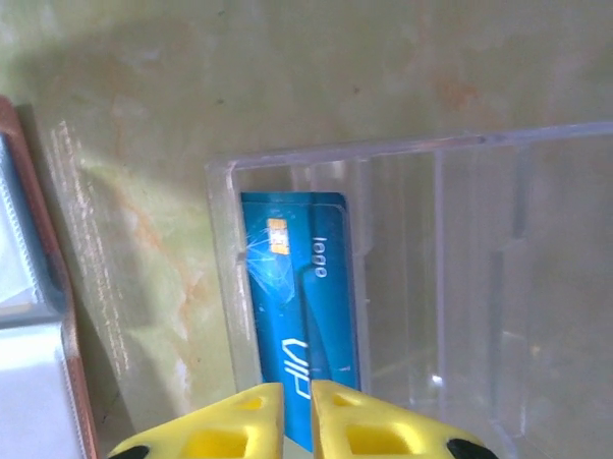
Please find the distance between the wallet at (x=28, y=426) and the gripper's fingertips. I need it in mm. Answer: It's 129 millimeters.
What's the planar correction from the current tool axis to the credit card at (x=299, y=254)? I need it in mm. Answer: It's 1 millimeter right and 22 millimeters up.
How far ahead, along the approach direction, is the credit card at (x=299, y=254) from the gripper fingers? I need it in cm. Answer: Around 3 centimeters to go.
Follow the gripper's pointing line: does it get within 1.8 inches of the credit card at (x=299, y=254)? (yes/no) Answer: Yes
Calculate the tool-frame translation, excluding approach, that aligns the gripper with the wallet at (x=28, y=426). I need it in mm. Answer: The gripper should go 106 millimeters left and 59 millimeters down.
